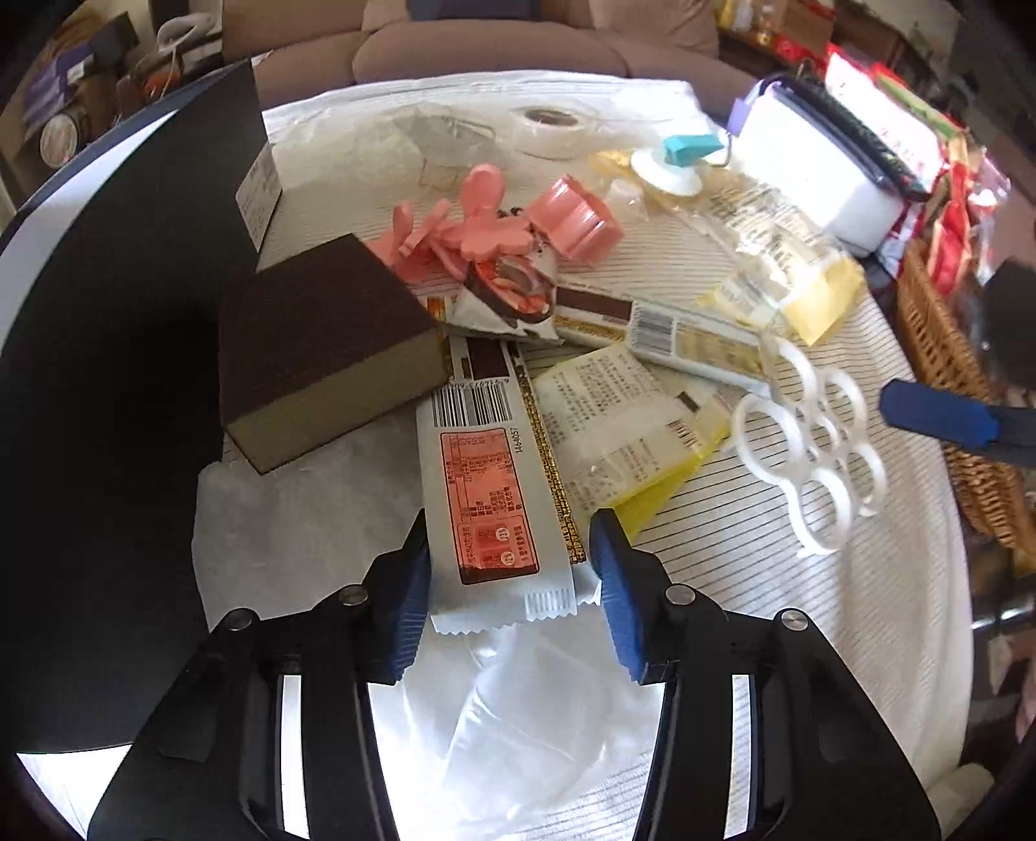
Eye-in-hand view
Suppose we store range-from-camera for the barcoded snack packet seen at (505,544) and the tape roll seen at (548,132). Which gets the maximum of the two ranges, the tape roll or the barcoded snack packet seen at (505,544)?
Answer:
the tape roll
To bring the camera into contact with one of the tape roll or the barcoded snack packet seen at (505,544), which needs more travel?
Answer:
the tape roll
